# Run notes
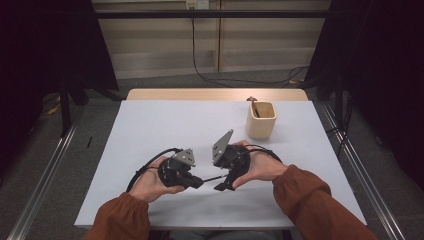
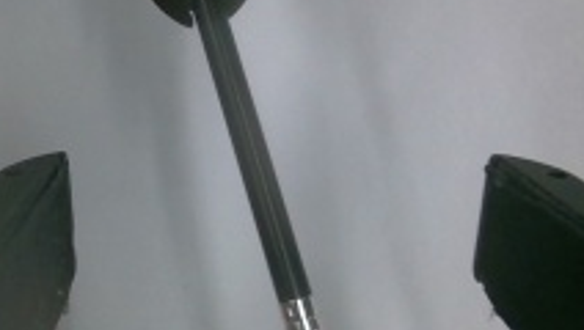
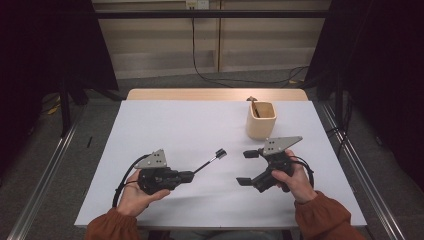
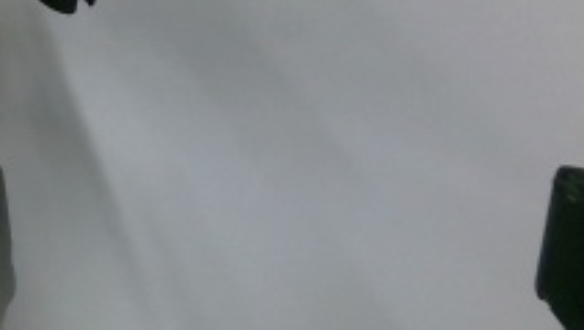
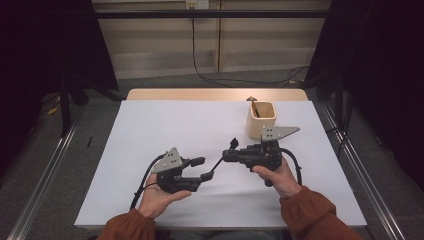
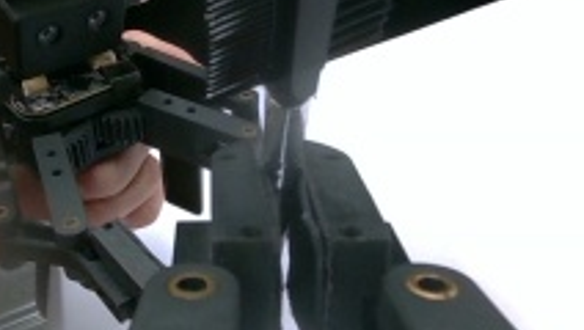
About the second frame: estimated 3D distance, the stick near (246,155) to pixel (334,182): 0.07 meters.
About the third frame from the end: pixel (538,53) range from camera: 0.30 meters.
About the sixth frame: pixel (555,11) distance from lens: 0.52 meters.
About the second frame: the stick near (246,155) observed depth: 0.11 meters.
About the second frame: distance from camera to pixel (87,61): 0.17 meters.
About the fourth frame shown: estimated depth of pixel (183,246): 0.23 meters.
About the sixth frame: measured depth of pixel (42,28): 0.20 meters.
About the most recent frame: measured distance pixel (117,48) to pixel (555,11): 0.42 meters.
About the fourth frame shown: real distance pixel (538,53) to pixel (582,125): 0.05 meters.
